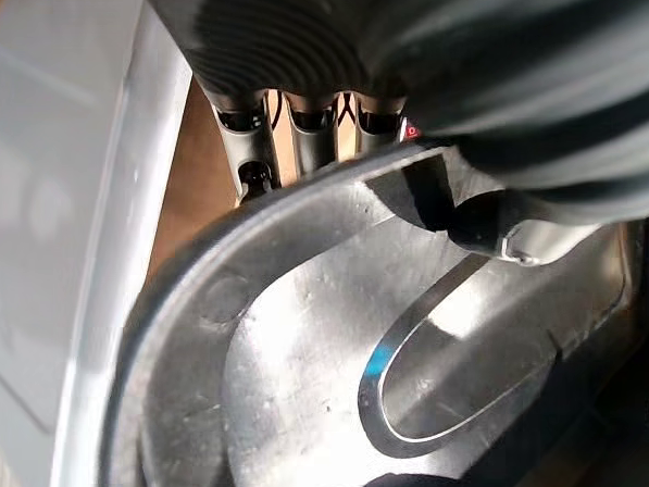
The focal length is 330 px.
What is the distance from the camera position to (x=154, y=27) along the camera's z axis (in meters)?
0.148

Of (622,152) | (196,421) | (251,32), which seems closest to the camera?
(622,152)

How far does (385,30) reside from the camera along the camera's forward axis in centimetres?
5.5

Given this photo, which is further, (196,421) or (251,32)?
(196,421)

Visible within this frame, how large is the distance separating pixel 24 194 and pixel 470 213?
0.764ft

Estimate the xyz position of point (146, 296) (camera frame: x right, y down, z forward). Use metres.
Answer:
(-0.032, 0.010, 0.062)

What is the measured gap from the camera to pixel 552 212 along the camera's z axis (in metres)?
0.063

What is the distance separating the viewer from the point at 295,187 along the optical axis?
0.230 ft

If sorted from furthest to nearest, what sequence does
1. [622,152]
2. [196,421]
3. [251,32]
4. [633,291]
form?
1. [633,291]
2. [196,421]
3. [251,32]
4. [622,152]

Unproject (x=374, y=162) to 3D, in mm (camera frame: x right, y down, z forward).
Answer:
(11, -17, 70)

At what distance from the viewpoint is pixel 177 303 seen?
6.2 cm

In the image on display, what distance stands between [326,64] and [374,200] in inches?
1.27

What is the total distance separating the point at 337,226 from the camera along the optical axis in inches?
3.24

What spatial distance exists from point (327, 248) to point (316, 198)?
1.9 centimetres

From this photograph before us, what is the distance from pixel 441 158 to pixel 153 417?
0.089 m

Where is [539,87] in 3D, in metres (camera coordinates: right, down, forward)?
(0.030, -0.022, 0.045)

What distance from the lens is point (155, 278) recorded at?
0.063 m

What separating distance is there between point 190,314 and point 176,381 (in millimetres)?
17

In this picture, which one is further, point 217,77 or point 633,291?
point 633,291

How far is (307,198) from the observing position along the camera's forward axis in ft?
0.233

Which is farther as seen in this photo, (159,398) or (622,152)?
(159,398)

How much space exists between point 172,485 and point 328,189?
0.277ft

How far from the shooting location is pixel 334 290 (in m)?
0.094
